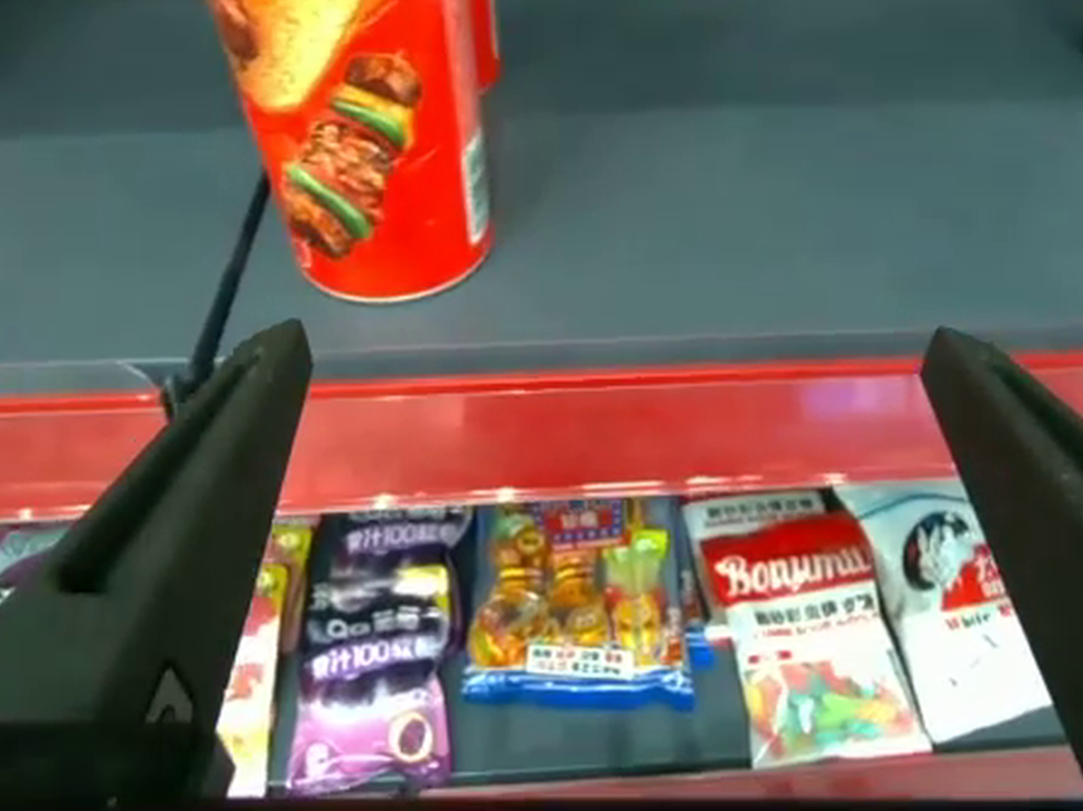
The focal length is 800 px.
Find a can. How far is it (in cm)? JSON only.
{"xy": [338, 8], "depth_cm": 18.5}
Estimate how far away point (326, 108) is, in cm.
20.2
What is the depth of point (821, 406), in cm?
23.1
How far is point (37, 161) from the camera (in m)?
0.310
